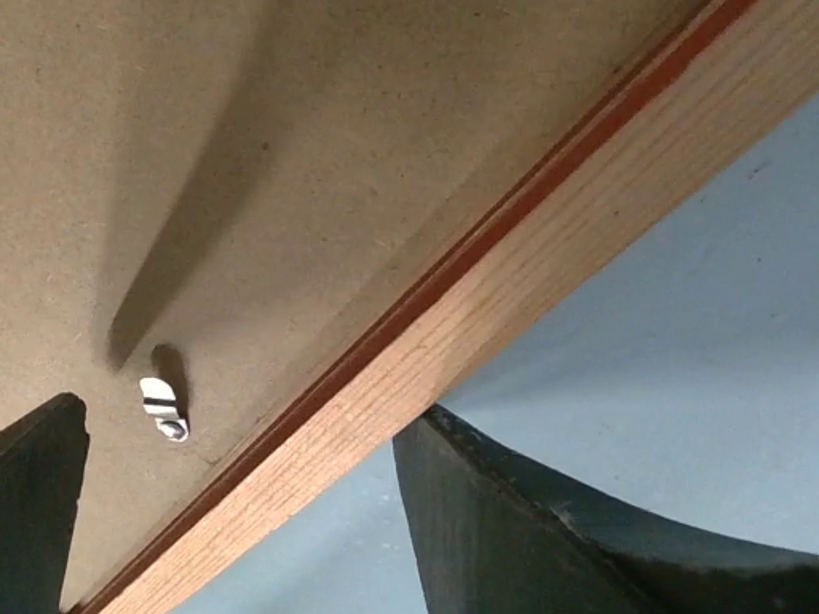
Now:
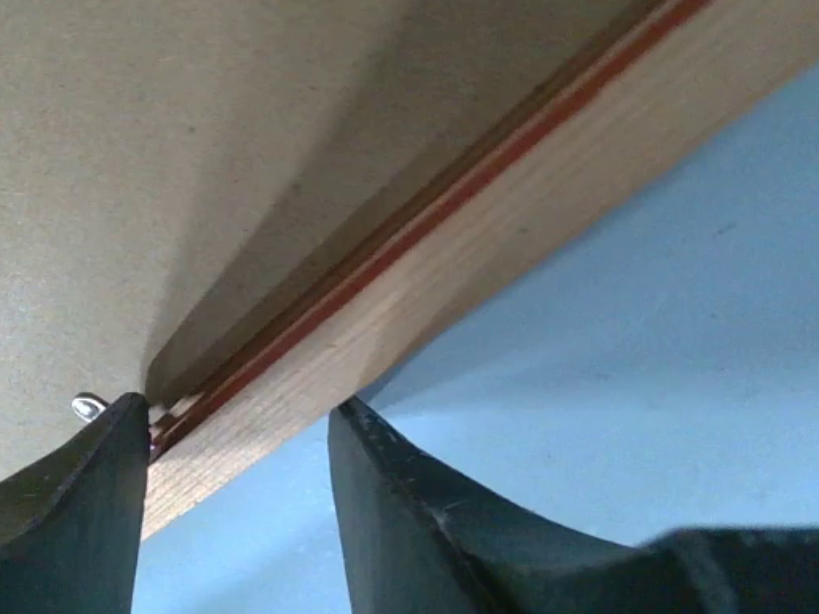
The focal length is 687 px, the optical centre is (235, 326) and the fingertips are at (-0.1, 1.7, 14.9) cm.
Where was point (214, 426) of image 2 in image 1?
[304, 437]
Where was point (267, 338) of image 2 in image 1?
[349, 345]
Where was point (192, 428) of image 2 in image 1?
[283, 440]
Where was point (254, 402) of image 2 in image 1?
[345, 410]
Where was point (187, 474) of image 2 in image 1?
[279, 487]
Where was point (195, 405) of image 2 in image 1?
[283, 416]
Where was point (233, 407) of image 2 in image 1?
[324, 417]
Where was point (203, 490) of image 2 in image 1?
[297, 502]
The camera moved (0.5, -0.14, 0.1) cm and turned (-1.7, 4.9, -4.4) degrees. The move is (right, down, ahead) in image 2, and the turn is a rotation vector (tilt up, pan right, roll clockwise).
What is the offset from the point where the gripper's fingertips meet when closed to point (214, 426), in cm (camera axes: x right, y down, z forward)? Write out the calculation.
Match in image 1: (304, 437)
Lens distortion: small
Without the rotation = (304, 437) rotated by (1.7, -4.9, 4.4) degrees = (237, 418)
Shift in x = 237 - 214 = 23 px
Pixels from centre = 237 - 235 = 2 px
Depth = (focal length * move right - pixels from centre * move ahead) / shift = (687 * 0.5 - 2 * 0.1) / 23 = (343.5 - 0.2) / 23 = 343.3 / 23 = 14.9 cm
Right of the camera = (x - centre x) * depth / focal length = (214 - 235) * 14.9 / 687 = -0.5 cm
Down from the camera = (y - centre y) * depth / focal length = (426 - 326) * 14.9 / 687 = 2.2 cm
Offset = (right, down, depth) - fingertips = (-0.5, 2.2, 14.9) - (-0.1, 1.7, 14.9) = (-0.4, 0.5, 0.0) cm
Between the fingers? yes
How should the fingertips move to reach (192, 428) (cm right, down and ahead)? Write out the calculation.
Match in image 1: (283, 440)
Lens distortion: small
Without the rotation = (283, 440) rotated by (1.7, -4.9, 4.4) degrees = (216, 420)
Shift in x = 216 - 192 = 24 px
Pixels from centre = 216 - 235 = -19 px
Depth = (focal length * move right - pixels from centre * move ahead) / shift = (687 * 0.5 - (-19) * 0.1) / 24 = (343.5 - (-1.9)) / 24 = 345.4 / 24 = 14.4 cm
Right of the camera = (x - centre x) * depth / focal length = (192 - 235) * 14.4 / 687 = -0.9 cm
Down from the camera = (y - centre y) * depth / focal length = (428 - 326) * 14.4 / 687 = 2.1 cm
Offset = (right, down, depth) - fingertips = (-0.9, 2.1, 14.4) - (-0.1, 1.7, 14.9) = (-0.8, 0.4, -0.5) cm
Between the fingers? yes
